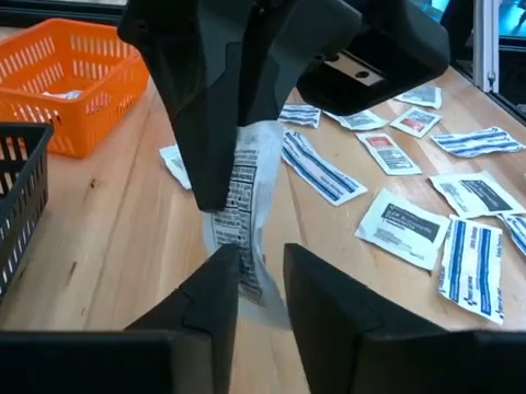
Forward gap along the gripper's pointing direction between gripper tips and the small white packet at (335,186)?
16.7 cm.

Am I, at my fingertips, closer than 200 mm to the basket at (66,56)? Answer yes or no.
No.

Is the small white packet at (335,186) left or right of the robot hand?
Right.

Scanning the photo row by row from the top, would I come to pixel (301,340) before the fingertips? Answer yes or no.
No.

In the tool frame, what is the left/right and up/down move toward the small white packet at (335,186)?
Right 7.1 cm, down 2.9 cm.

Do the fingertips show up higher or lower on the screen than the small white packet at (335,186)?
Lower.

